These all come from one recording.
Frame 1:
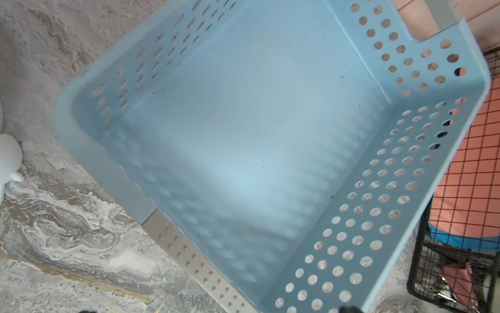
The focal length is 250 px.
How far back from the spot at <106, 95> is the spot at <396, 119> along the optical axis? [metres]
0.166 m.
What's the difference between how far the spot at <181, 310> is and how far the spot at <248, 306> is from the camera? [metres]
0.062 m.
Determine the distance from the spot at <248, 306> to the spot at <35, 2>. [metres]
0.239 m.
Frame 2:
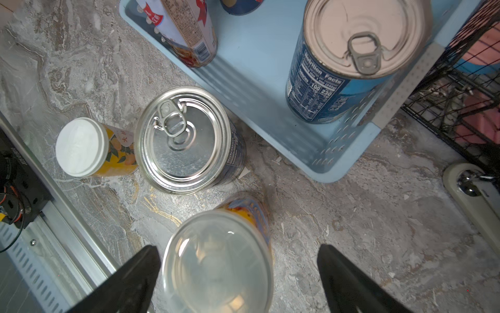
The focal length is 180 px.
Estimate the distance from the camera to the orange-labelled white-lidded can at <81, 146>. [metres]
0.205 m.
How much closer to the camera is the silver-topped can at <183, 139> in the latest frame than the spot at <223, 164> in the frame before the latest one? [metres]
0.072 m.
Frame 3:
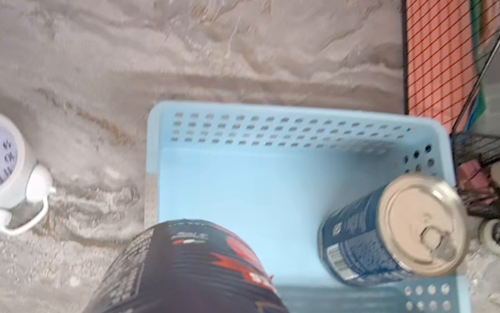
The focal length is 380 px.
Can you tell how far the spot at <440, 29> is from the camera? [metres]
0.475 m.
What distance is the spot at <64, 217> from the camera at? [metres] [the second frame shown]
0.286 m.
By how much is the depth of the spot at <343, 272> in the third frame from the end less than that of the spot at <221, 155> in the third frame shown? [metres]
0.236 m.
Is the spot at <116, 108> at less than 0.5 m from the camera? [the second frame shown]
Yes.
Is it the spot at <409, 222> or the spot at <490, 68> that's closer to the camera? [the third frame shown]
The spot at <409, 222>.
